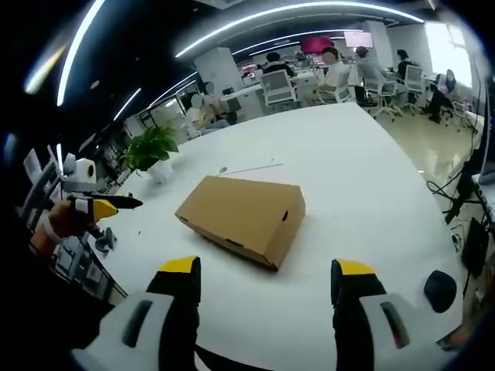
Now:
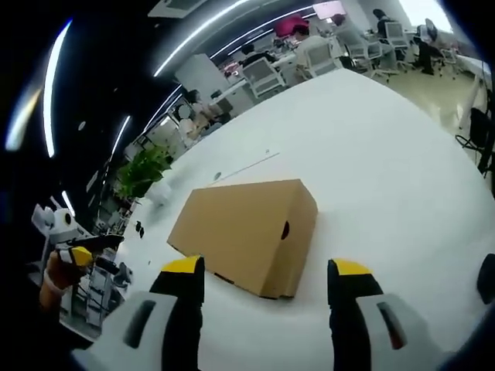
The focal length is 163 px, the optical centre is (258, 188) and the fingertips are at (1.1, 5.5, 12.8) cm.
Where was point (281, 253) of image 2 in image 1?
[279, 231]
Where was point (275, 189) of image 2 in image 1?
[280, 189]
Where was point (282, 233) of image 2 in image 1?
[283, 216]
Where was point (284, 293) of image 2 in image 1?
[274, 262]
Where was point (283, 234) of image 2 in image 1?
[283, 217]
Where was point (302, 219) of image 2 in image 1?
[295, 214]
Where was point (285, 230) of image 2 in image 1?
[285, 215]
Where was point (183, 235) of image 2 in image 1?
[194, 209]
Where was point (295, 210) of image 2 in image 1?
[293, 207]
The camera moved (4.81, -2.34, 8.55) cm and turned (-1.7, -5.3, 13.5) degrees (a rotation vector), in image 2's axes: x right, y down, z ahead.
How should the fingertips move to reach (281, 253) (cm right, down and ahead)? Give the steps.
In image 1: (279, 231)
Lens distortion: too large to triangulate
Depth by eye ≈ 17.2 cm
Right of the camera ≈ 2.7 cm
Down from the camera ≈ 7.4 cm
Offset = (right, down, depth) - fingertips = (2.7, 7.4, 17.2) - (1.1, 5.5, 12.8) = (1.6, 1.9, 4.4) cm
Between the fingers? no
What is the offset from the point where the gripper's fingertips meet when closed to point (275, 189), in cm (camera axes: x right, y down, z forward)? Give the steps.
In image 1: (280, 189)
Lens distortion: small
With the camera's turn undone = (280, 189) rotated by (1.7, 5.3, -13.5) degrees = (295, 177)
Parallax in x = 295 - 275 = 20 px
Pixels from centre = 295 - 258 = 37 px
Depth = (focal length * move right - pixels from centre * move ahead) / parallax = (163 * 4.81 - 37 * 8.55) / 20 = (784.03 - 316.35) / 20 = 467.68 / 20 = 23.4 cm
Right of the camera ≈ 2.6 cm
Down from the camera ≈ 0.2 cm
Offset = (right, down, depth) - fingertips = (2.6, 0.2, 23.4) - (1.1, 5.5, 12.8) = (1.5, -5.3, 10.6) cm
Between the fingers? no
